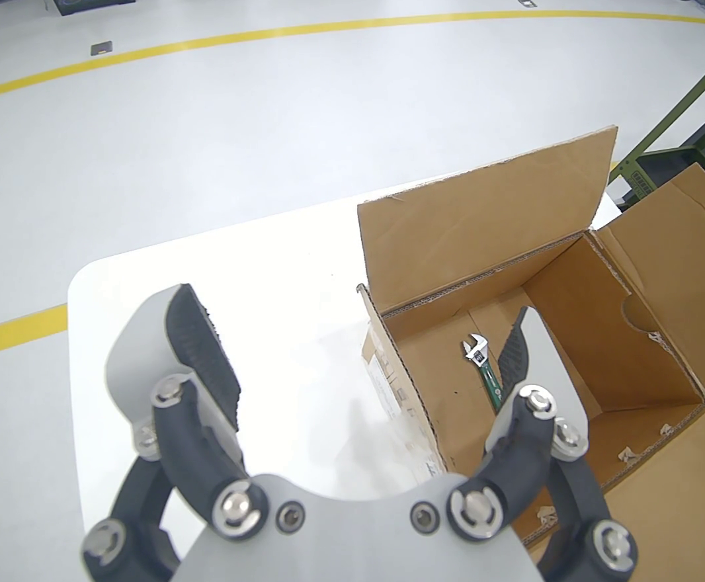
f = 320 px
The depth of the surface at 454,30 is 1.99m.
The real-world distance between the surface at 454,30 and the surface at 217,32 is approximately 1.49m.
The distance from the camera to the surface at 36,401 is 0.94m.
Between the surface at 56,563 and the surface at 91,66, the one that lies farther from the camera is the surface at 91,66.
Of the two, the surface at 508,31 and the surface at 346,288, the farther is the surface at 508,31.
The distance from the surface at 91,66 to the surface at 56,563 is 2.20m.
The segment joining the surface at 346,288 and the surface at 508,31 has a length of 2.61m.
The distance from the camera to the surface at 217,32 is 1.79m.
